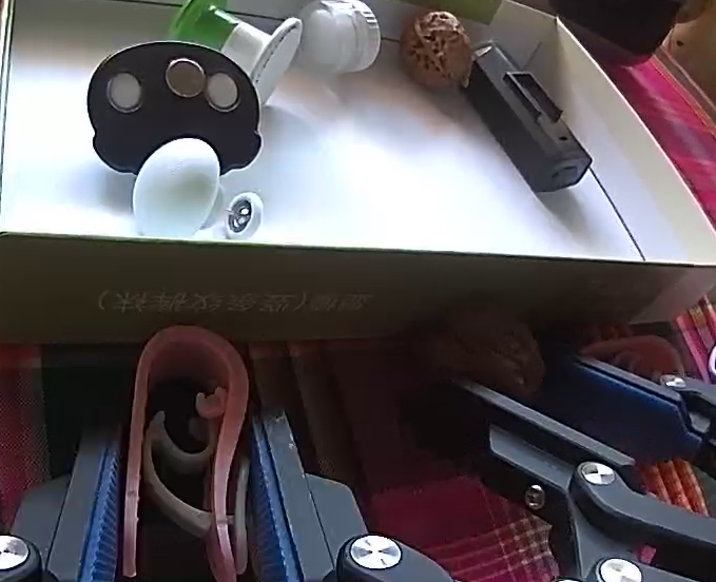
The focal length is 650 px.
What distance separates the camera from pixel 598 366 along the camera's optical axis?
162mm

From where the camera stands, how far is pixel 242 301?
12.9cm

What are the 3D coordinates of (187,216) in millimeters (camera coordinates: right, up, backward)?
(-37, 16, -137)

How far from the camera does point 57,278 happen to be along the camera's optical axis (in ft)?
0.345

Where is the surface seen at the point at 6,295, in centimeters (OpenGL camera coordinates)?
(-6.2, -0.1, -10.4)

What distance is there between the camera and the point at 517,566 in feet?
0.483

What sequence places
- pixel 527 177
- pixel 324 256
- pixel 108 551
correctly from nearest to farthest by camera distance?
pixel 108 551
pixel 324 256
pixel 527 177

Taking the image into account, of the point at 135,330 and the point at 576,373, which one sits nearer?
the point at 135,330

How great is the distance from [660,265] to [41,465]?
0.580ft

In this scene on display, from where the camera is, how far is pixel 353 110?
0.727 feet

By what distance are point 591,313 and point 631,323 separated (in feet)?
0.120

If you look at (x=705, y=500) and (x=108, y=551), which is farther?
(x=705, y=500)

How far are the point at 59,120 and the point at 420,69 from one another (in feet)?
0.461

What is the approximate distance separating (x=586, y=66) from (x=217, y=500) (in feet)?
0.817

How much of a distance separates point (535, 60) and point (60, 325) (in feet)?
0.859

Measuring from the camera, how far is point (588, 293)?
7.19 inches

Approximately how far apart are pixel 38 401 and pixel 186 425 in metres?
0.031

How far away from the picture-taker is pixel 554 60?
0.287 meters

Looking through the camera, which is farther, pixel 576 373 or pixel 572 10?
pixel 572 10

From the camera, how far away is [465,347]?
150 mm

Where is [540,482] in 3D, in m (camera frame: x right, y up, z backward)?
(0.037, -0.037, -0.121)

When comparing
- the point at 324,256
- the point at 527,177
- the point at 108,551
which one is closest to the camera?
the point at 108,551

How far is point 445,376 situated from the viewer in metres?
0.148
